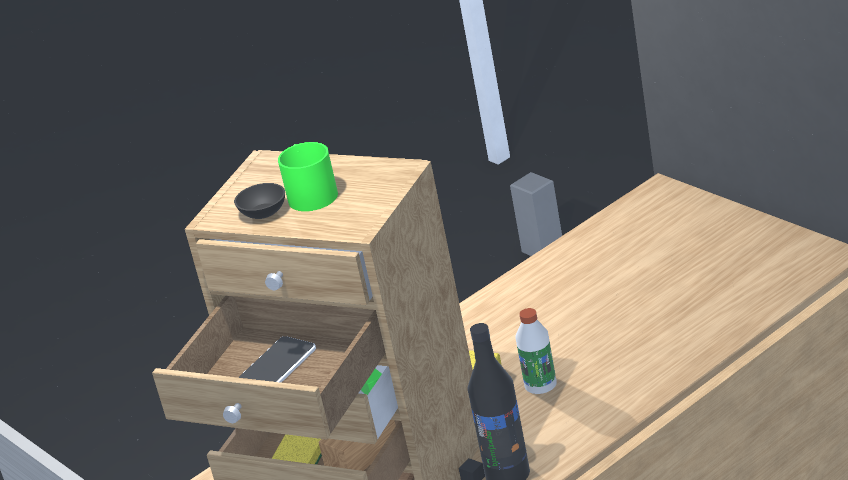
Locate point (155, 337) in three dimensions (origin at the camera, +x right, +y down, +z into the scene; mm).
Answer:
(-733, 266, 5376)

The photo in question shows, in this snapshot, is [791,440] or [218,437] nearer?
[791,440]

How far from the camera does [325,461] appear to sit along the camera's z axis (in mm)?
3190

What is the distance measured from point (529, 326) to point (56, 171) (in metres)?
3.20

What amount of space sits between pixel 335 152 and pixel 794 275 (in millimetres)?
2627

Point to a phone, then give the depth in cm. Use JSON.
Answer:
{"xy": [279, 360], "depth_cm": 309.8}

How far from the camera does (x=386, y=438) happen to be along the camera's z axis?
321.5 cm

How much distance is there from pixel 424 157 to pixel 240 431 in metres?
2.81

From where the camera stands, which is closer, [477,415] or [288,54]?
[477,415]

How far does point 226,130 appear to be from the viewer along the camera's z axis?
633.5 cm

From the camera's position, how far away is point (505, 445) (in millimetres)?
3241

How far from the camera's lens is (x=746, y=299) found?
3.62 m

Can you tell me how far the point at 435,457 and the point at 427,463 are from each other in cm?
3.1

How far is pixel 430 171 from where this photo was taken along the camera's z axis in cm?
313.1

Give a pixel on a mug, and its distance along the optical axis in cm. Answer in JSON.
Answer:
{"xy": [308, 176], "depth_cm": 303.1}

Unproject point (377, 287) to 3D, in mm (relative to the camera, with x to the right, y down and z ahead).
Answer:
(-71, 72, 2992)

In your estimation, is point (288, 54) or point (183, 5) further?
point (183, 5)

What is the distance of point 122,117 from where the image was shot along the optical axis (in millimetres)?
6546

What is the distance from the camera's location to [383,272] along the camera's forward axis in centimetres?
300.1
